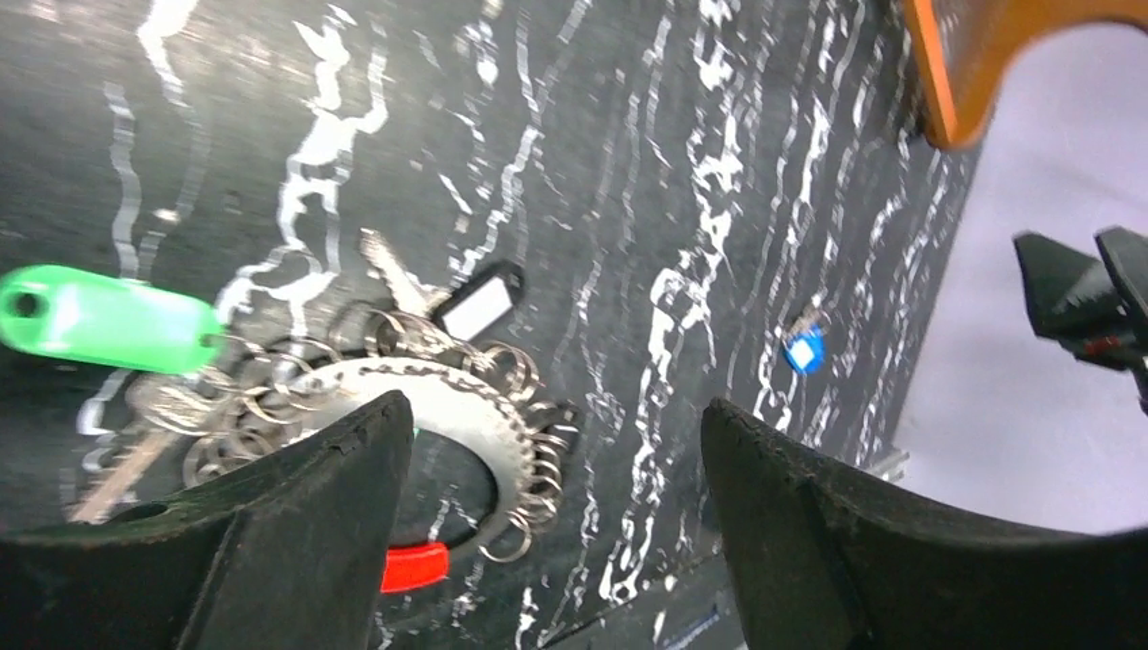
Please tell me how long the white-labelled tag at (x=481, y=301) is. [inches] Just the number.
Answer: 1.6
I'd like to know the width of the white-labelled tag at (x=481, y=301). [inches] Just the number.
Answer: 0.8
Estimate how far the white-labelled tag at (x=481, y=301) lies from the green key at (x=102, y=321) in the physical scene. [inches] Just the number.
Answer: 4.7
